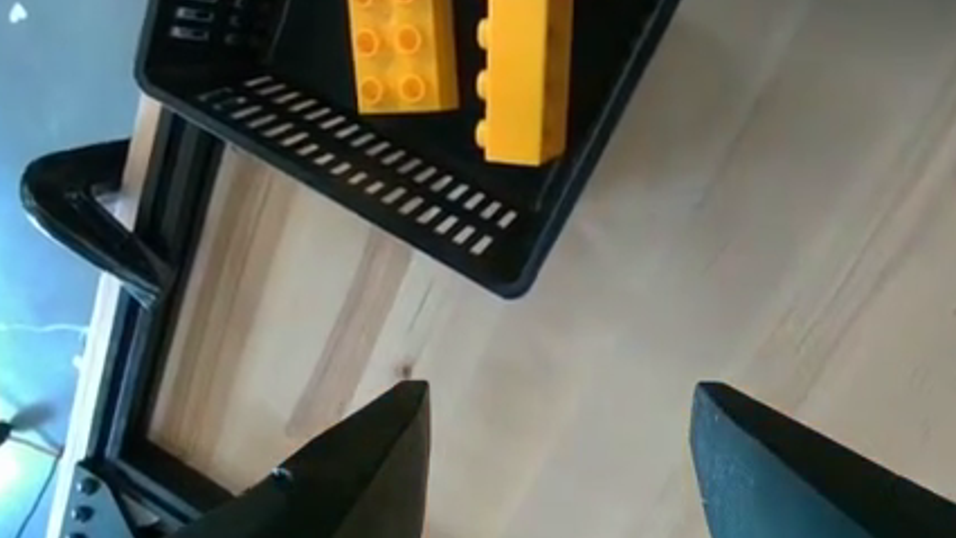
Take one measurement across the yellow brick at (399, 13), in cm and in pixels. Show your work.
Real size ≈ 3.6 cm
Opposite edges: (350, 17), (450, 10)
Size in pixels = √((450 − 350)² + (17 − 10)²) = 100 px
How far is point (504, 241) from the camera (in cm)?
25.0
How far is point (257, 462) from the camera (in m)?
0.356
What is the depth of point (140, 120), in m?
0.315
